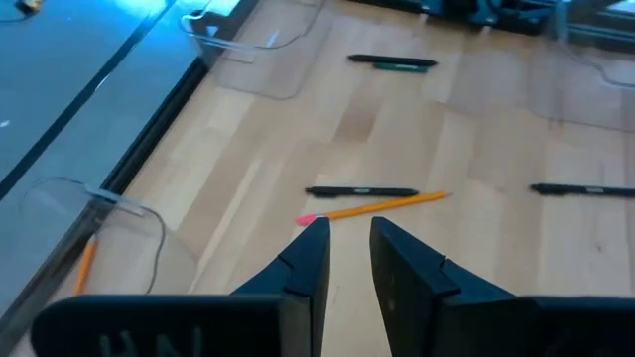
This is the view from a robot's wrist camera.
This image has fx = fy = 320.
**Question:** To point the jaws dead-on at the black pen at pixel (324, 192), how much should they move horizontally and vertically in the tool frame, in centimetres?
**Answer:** left by 0.5 cm, down by 10.0 cm

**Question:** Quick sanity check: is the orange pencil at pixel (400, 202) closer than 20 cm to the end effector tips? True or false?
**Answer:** false

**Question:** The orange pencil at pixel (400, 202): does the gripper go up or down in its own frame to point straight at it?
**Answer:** down

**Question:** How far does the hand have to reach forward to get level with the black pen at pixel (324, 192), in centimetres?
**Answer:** 29.0 cm

